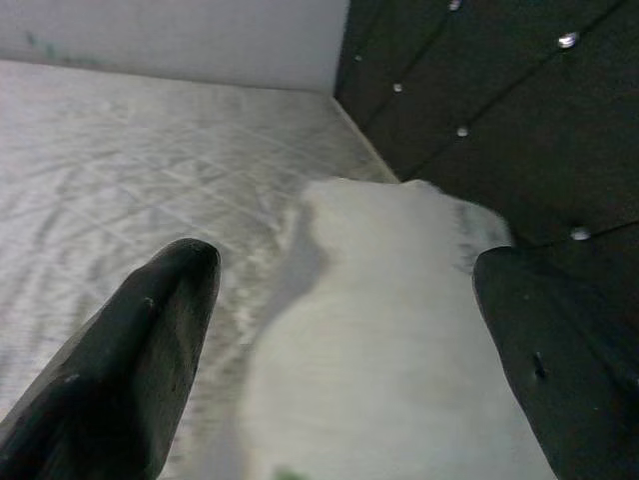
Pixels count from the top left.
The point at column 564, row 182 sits 0.503 m from the camera.
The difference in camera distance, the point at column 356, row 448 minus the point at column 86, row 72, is -0.817 m.
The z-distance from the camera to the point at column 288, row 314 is 0.362 m.
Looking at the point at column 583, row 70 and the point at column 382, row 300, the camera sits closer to the point at column 382, row 300.
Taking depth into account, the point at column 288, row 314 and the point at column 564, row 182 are 0.387 m apart.
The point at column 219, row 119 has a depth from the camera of 0.980 m.
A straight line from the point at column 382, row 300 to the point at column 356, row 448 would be 0.127 m long.
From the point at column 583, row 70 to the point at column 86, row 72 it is 1.139 m.
